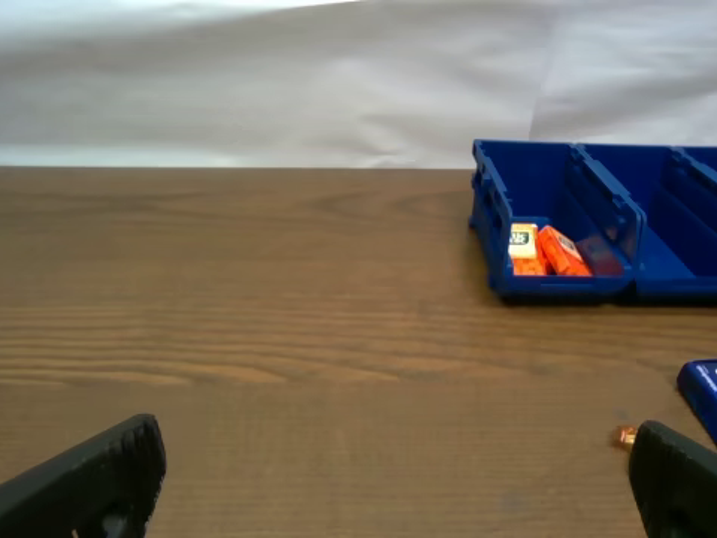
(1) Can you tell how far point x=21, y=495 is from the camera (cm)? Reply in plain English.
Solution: The camera sees point x=21, y=495 at a depth of 7.0 centimetres.
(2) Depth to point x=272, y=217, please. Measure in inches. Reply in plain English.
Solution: The estimated depth of point x=272, y=217 from the camera is 20.0 inches.
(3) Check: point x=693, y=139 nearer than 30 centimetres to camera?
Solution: no
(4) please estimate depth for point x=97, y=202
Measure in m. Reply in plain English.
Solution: Point x=97, y=202 appears at a camera distance of 0.536 metres.
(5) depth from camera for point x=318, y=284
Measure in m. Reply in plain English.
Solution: Point x=318, y=284 lies at roughly 0.409 metres from the camera.
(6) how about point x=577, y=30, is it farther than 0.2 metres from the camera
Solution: yes
